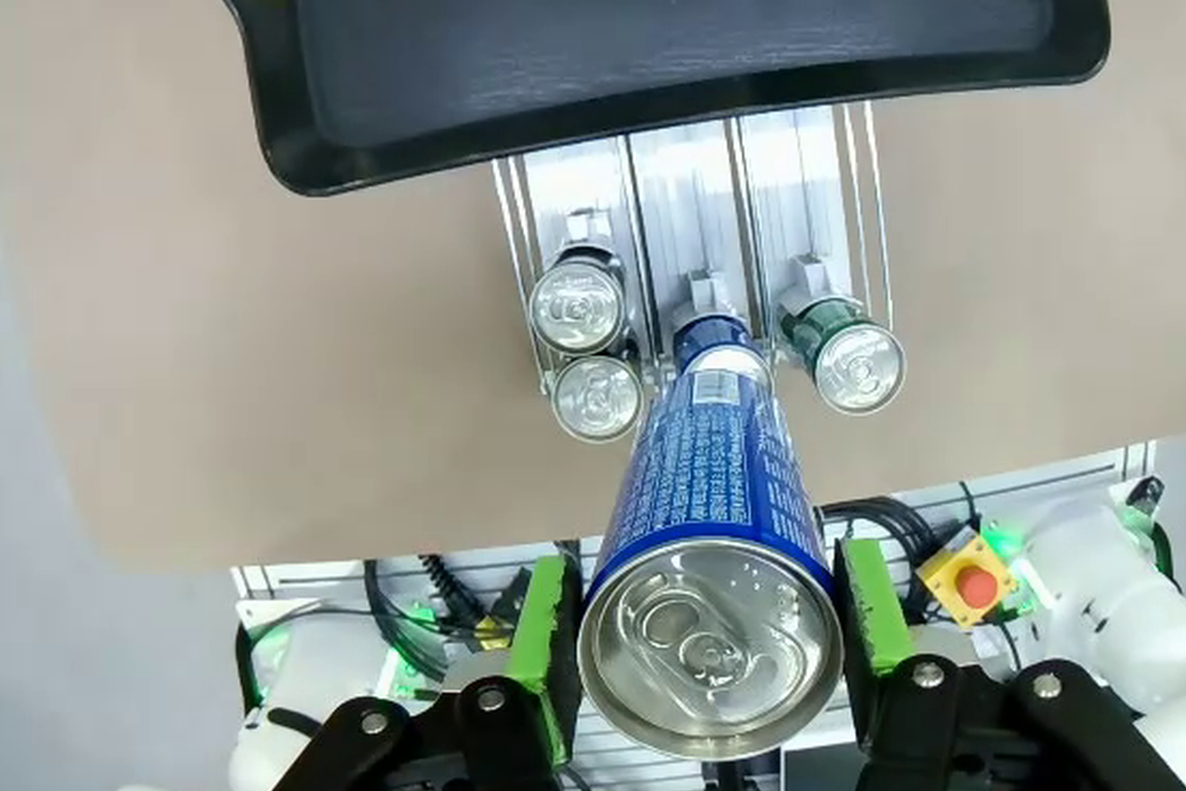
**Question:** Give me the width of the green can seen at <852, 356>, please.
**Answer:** 4.6 centimetres

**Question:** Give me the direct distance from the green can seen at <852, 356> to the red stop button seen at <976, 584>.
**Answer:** 39.8 centimetres

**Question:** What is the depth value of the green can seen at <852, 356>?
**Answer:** 41.3 centimetres

